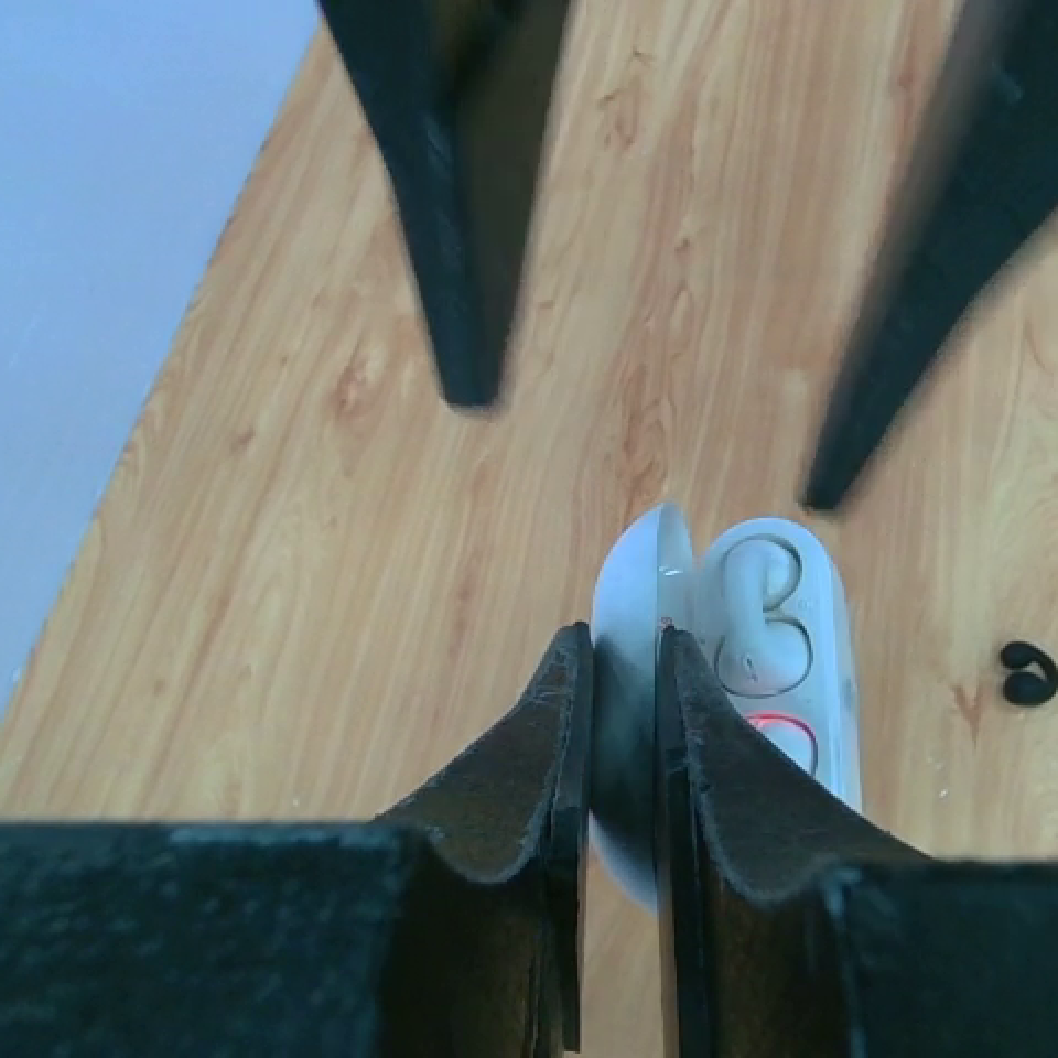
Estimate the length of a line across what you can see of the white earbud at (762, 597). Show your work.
Real size ≈ 2.7 cm
Edge pixels: (762, 538), (762, 695)
Size in pixels = 695 - 538 = 157 px
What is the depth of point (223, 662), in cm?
49.7
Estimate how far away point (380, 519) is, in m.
0.510
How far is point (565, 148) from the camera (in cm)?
59.4
